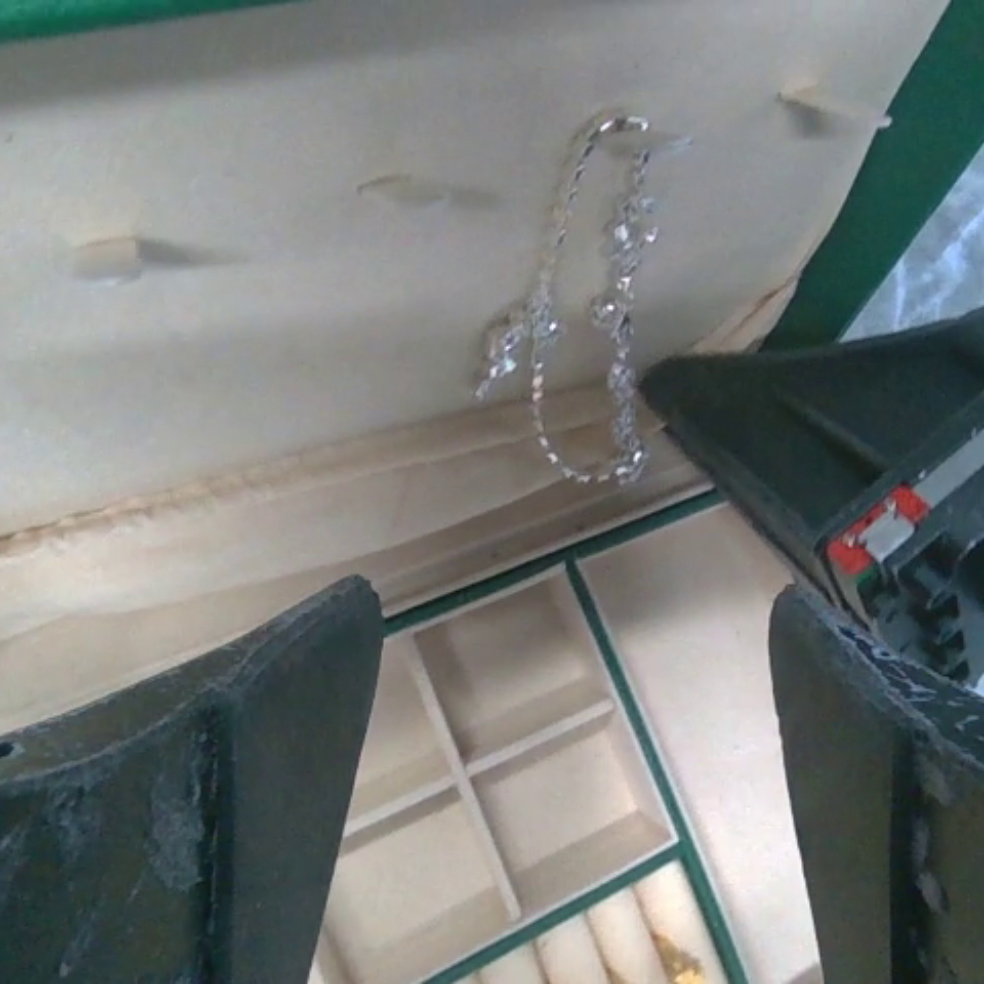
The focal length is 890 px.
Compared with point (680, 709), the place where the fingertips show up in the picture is higher.
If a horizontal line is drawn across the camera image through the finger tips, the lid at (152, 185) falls above it.
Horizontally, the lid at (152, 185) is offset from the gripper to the left.
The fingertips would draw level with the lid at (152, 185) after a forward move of 2.3 centimetres.
